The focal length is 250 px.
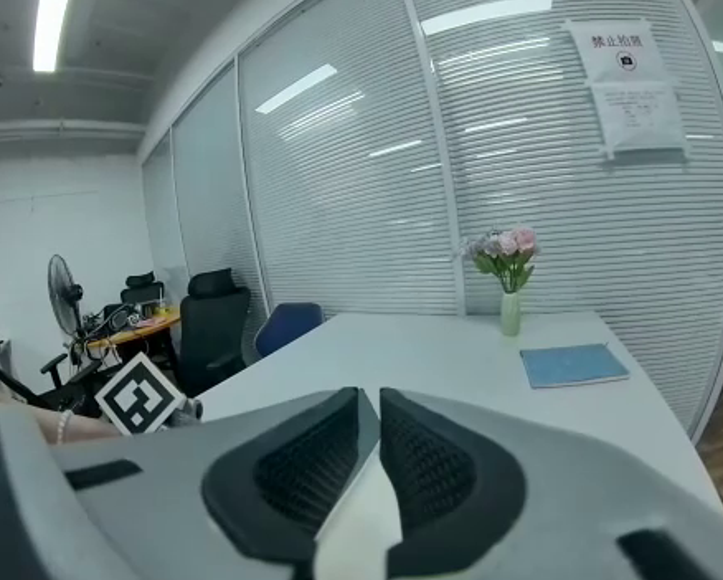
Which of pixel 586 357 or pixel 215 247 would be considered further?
pixel 215 247

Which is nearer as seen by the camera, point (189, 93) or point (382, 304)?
point (382, 304)

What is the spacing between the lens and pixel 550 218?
2.124 feet

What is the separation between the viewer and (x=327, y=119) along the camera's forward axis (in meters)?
0.939

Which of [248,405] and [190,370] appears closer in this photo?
[248,405]

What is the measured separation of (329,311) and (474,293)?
2.221 ft

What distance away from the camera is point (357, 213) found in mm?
992

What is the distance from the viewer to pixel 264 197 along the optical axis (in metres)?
1.244

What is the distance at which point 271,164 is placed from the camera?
1.164 metres

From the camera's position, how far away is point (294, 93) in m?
0.984

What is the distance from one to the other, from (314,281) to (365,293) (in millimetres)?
289

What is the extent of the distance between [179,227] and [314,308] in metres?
1.725

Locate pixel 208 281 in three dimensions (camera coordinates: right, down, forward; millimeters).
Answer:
(-972, -39, 1448)

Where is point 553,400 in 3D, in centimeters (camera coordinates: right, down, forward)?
(35.1, 21.2, 37.3)

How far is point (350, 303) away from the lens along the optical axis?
44.59 inches

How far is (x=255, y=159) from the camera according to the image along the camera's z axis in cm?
121.7

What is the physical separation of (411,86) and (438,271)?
2.319 feet
